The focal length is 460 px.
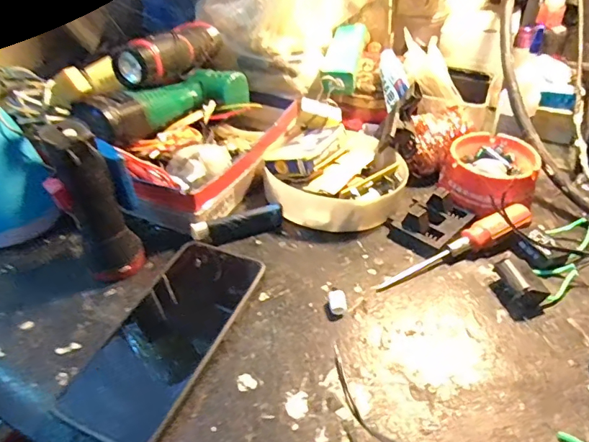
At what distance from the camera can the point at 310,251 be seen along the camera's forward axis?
396 mm

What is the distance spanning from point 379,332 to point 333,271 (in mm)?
68

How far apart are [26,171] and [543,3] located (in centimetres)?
57.0

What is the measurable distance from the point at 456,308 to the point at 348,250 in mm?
100

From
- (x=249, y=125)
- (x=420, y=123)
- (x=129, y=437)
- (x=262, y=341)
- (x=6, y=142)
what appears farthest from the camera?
(x=249, y=125)

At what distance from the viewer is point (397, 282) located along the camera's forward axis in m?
0.36

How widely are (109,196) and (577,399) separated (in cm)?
34.8

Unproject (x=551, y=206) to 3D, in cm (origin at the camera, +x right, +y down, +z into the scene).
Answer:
(24.8, -1.4, 44.1)

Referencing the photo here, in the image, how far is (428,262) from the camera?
0.38 metres

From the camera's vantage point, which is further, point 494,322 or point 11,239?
point 11,239

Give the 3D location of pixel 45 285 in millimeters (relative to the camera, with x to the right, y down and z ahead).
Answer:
(-204, 53, 375)

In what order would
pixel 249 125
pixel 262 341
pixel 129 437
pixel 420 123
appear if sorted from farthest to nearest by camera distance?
pixel 249 125 → pixel 420 123 → pixel 262 341 → pixel 129 437

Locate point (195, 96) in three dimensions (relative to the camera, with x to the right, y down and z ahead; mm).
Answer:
(-98, -124, 455)

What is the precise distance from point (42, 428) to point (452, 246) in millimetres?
325

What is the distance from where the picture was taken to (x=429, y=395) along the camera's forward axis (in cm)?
29.3

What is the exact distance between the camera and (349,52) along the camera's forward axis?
54.8cm

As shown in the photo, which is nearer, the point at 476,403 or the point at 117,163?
the point at 476,403

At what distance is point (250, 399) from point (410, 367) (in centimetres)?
10.8

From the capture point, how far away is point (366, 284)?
1.193 ft

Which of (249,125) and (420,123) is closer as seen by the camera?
(420,123)

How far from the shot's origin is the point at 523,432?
27.5 centimetres

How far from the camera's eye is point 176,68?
428 millimetres

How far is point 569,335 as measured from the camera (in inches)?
12.86
